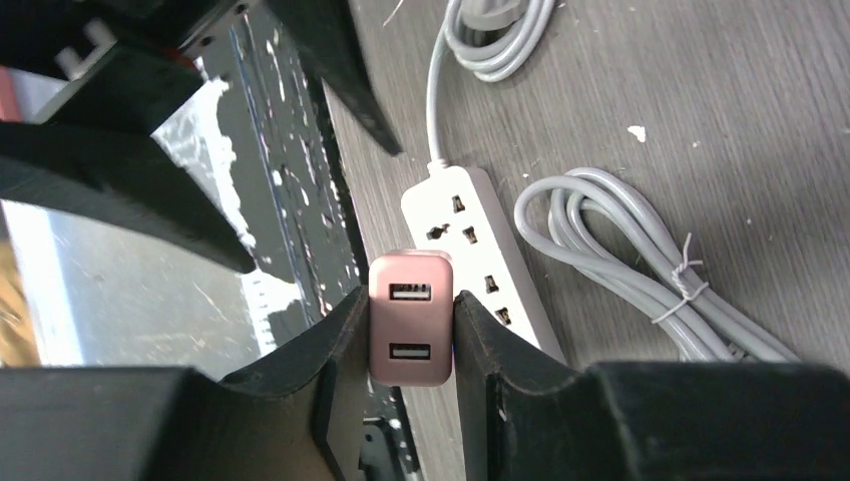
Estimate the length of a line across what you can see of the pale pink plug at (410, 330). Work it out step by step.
Physical span ≈ 4.1 cm
Opposite edges: (410, 251), (410, 385)
Span in pixels = 385 − 251 = 134 px
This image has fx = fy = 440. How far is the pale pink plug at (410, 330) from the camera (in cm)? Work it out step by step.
Distance = focal length × physical span / span in pixels = 440 × 4.1 / 134 = 13.5 cm
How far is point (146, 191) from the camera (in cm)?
16.7
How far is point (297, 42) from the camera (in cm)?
13.8
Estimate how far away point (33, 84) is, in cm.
53.6
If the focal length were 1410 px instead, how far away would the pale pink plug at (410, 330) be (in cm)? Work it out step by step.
Distance = focal length × physical span / span in pixels = 1410 × 4.1 / 134 = 43.1 cm
